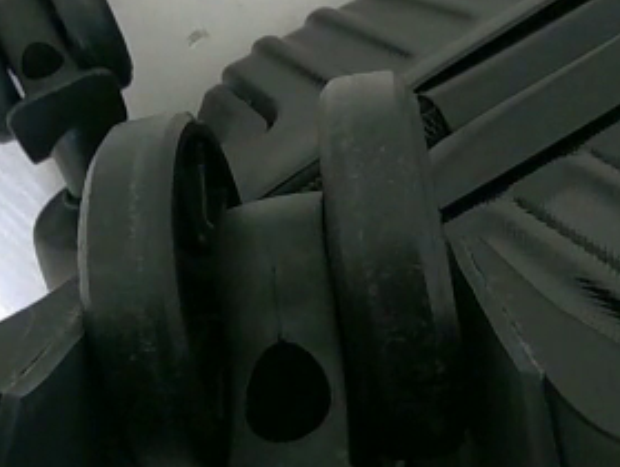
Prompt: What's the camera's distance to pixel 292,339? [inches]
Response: ~4.8 inches

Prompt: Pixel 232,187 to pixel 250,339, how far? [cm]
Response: ~3.4 centimeters

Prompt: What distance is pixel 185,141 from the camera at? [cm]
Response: ~13.0 centimeters

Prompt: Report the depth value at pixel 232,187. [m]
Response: ~0.149 meters

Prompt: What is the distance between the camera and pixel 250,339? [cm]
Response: ~12.4 centimeters

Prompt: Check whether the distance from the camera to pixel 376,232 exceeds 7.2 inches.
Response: nope

